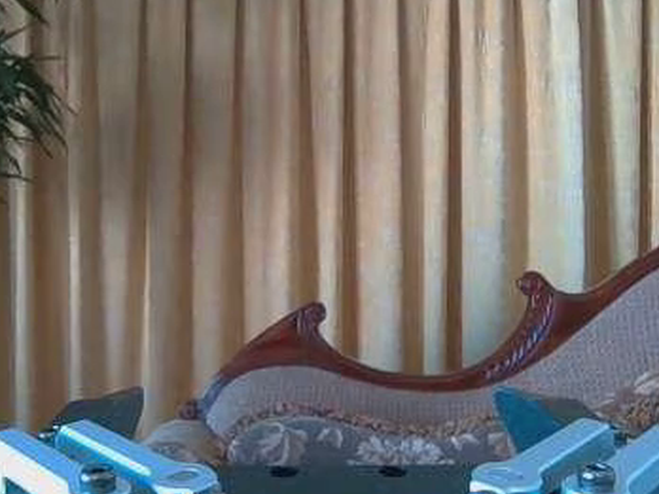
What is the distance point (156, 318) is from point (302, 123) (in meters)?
0.822

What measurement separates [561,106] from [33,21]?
176.7 centimetres

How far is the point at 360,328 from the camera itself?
249.0 cm

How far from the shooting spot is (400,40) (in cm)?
244.7

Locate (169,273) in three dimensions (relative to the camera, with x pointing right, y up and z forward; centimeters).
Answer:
(-54.5, -9.0, 250.6)

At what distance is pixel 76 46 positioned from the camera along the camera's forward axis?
248.0 cm

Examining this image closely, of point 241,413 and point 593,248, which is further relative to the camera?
point 593,248

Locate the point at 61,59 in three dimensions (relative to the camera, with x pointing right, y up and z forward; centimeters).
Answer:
(-91.8, 64.2, 248.1)

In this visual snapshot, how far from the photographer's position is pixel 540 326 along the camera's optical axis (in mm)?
1928

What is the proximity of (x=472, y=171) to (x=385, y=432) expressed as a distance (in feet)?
3.418

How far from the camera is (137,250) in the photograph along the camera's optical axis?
2504 mm

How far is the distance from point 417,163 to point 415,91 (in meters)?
0.236

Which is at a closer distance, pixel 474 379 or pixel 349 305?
pixel 474 379

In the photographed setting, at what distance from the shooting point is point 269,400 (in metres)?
1.818

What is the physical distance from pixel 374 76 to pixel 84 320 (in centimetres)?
127.0

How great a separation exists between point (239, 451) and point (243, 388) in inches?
10.19

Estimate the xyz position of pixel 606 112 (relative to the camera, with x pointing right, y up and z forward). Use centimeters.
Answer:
(88.9, 43.4, 244.4)

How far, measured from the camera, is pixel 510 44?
95.46 inches

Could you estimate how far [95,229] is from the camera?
2496 millimetres

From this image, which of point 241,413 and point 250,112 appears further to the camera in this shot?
point 250,112

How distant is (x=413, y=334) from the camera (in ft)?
8.067
